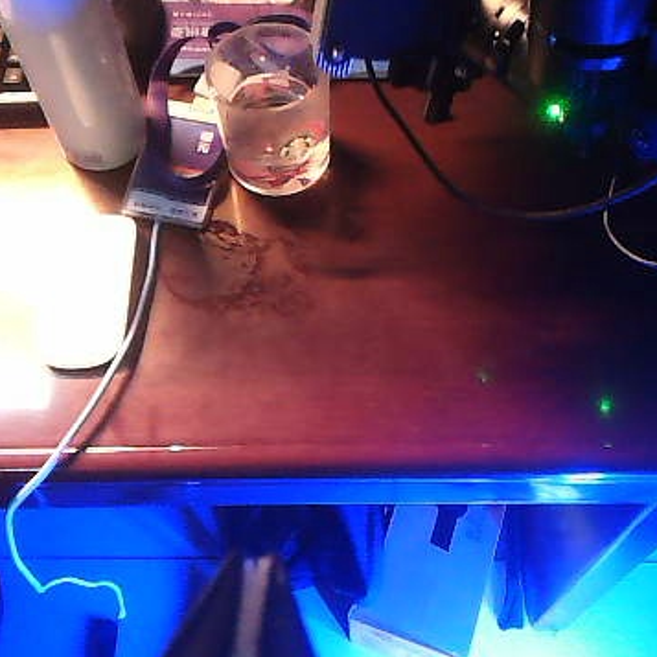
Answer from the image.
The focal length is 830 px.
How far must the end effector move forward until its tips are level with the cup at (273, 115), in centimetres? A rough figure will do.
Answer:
roughly 42 centimetres
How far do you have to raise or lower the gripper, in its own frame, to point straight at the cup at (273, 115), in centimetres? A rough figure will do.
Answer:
10 centimetres down
